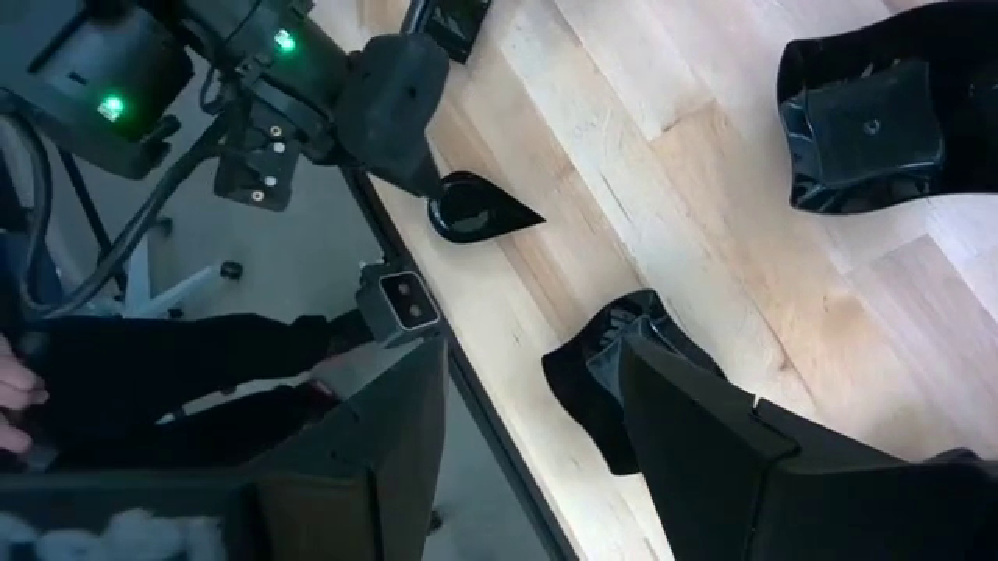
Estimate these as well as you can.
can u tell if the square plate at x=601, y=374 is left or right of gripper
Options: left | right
right
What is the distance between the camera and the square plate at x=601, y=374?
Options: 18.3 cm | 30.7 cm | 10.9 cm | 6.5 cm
30.7 cm
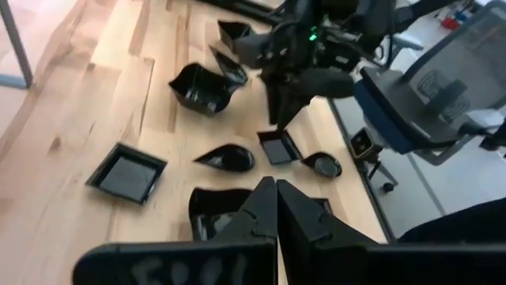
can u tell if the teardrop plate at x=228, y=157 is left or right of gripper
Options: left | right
left
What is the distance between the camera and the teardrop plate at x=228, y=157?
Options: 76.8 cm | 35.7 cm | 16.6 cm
35.7 cm
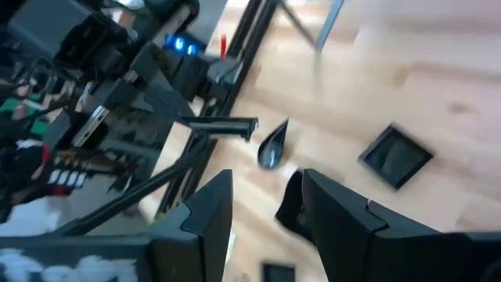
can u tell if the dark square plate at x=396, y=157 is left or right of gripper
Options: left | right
right
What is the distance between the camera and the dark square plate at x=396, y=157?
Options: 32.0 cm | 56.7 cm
32.0 cm
